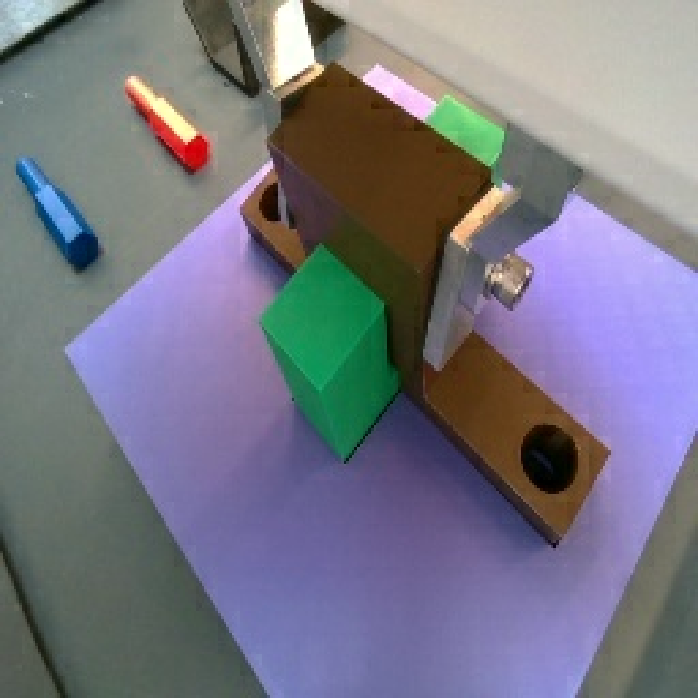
The range from the camera to point 650,483 is 165 mm.
Of point 396,325 and point 94,464, the lower depth value goes to point 396,325.
The real-world distance between point 107,325 and point 96,470 is approximately 70 mm.
The distance from the camera to point 107,325 exceeds that to point 459,453 by 37 mm.
